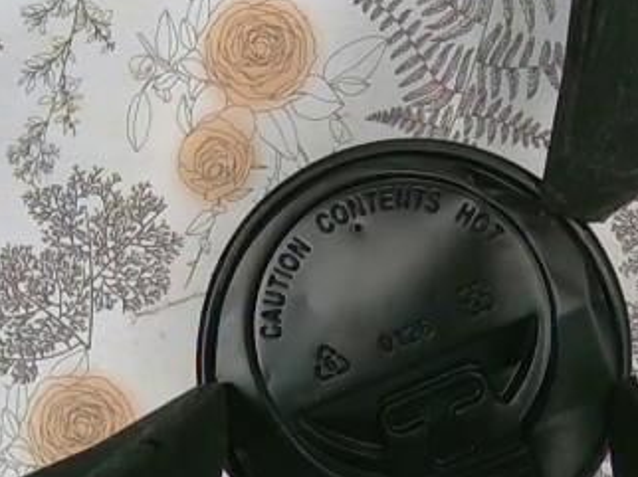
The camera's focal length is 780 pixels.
Operator: Say how far the tool tip is from the lid at (415, 351). Use centimetres. Digits only.
Robot: 1.0
